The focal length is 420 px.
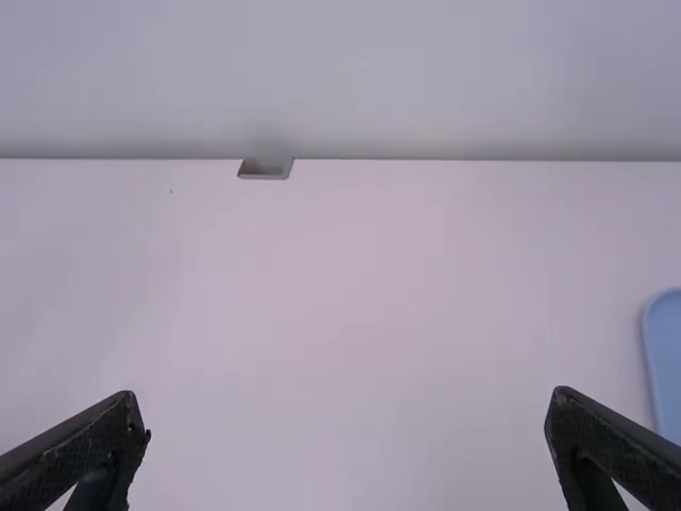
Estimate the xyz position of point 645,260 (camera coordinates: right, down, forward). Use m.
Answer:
(0.251, 0.000, 0.342)

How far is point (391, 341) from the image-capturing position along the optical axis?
0.345m

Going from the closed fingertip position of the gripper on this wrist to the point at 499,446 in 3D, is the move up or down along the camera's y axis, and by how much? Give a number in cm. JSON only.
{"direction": "down", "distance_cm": 9.5}

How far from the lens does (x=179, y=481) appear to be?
31.6 cm

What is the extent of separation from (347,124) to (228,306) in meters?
0.233

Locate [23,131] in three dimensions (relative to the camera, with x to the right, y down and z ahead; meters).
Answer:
(-0.443, -0.180, 0.575)

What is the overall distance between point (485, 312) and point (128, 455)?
0.991 feet

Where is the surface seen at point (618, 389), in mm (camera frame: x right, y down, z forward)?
(197, 91, 294)

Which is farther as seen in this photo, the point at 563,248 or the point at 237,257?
the point at 237,257

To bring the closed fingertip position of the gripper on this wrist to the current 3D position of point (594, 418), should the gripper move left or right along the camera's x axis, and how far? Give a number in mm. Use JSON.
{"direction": "right", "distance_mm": 46}

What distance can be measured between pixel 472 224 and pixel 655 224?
6.02 inches

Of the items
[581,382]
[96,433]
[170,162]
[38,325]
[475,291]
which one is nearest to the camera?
[96,433]

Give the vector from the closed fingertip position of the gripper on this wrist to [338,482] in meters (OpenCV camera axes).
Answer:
(-0.003, 0.123, 0.200)

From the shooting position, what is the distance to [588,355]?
310mm

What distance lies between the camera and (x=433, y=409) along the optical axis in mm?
310

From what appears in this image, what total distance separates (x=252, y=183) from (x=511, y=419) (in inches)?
13.80

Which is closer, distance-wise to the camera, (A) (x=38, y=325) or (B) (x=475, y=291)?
(B) (x=475, y=291)

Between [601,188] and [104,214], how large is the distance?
0.537 meters

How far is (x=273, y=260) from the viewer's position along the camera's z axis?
412 mm

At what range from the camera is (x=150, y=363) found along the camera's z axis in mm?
375

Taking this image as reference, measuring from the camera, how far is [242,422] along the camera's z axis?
0.331m

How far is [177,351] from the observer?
376 mm

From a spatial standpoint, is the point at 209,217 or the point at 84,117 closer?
the point at 209,217

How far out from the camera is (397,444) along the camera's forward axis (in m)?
0.302

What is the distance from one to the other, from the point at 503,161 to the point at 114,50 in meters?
0.424

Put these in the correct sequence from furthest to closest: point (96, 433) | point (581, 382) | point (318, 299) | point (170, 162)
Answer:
point (170, 162), point (318, 299), point (581, 382), point (96, 433)

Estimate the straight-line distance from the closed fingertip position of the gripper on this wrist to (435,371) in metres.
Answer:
0.247
